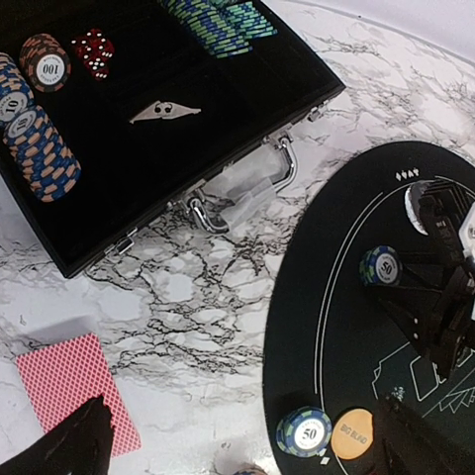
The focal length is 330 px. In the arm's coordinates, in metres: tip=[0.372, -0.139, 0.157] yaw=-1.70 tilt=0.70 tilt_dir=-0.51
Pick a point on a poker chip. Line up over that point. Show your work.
Poker chip: at (303, 434)
Where the gripper would land: (181, 358)
Gap right in the picture ~ 0.087 m
Gap up in the picture ~ -0.063 m
Picture right, in the arm's axes = (cos(yaw), sin(yaw)) = (cos(-1.70), sin(-1.70)) = (-0.129, -0.992)
Picture up, in the arm's axes = (-sin(yaw), cos(yaw)) = (0.992, -0.129)
Move = gap right * picture right + gap up * picture up = 0.087 * (-0.129, -0.992) + (-0.063) * (0.992, -0.129) = (-0.074, -0.078) m
Target = tip + move = (0.372, -0.139) + (-0.074, -0.078) = (0.298, -0.217) m
Length of the move = sqrt((-0.074)**2 + (-0.078)**2) = 0.108 m
Lined up before the move (within 0.02 m)? 0.108 >= 0.02, so no
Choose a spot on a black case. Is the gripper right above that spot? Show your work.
Black case: at (140, 165)
Where the gripper would land: (181, 358)
Gap right in the picture ~ -0.035 m
Gap up in the picture ~ 0.139 m
Picture right, in the arm's axes = (cos(yaw), sin(yaw)) = (cos(-1.70), sin(-1.70)) = (-0.129, -0.992)
Picture up, in the arm's axes = (-sin(yaw), cos(yaw)) = (0.992, -0.129)
Move = gap right * picture right + gap up * picture up = -0.035 * (-0.129, -0.992) + 0.139 * (0.992, -0.129) = (0.142, 0.017) m
Target = tip + move = (0.372, -0.139) + (0.142, 0.017) = (0.514, -0.122) m
Length of the move = sqrt(0.142**2 + 0.017**2) = 0.143 m
Lined up (within 0.02 m)? 0.143 >= 0.02, so no
